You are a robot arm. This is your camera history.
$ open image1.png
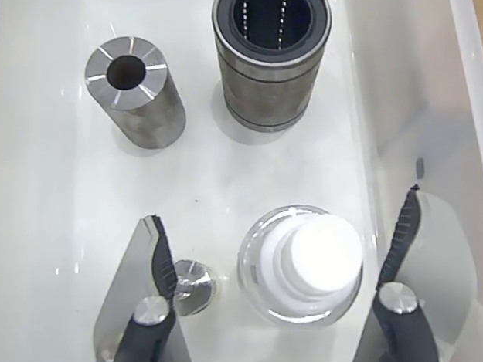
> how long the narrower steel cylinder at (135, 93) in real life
approx. 58 millimeters
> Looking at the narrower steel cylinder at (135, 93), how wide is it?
approx. 36 millimeters
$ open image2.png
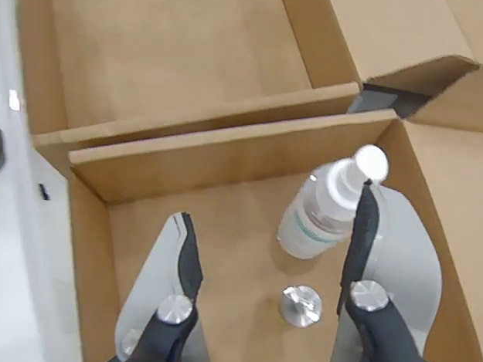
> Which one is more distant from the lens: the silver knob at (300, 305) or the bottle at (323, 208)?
the silver knob
